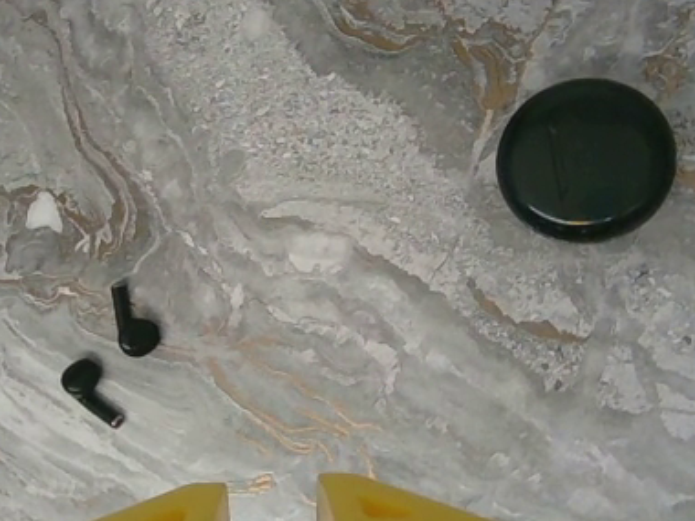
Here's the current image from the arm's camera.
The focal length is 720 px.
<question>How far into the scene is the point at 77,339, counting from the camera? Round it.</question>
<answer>Its depth is about 12 inches.</answer>
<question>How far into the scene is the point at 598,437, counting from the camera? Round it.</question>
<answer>Its depth is about 9 inches.</answer>
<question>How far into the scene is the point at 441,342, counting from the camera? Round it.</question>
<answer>Its depth is about 10 inches.</answer>
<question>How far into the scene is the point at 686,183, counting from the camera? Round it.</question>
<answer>Its depth is about 9 inches.</answer>
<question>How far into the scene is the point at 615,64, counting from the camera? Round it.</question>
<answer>Its depth is about 9 inches.</answer>
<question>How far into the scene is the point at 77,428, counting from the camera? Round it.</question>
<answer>Its depth is about 12 inches.</answer>
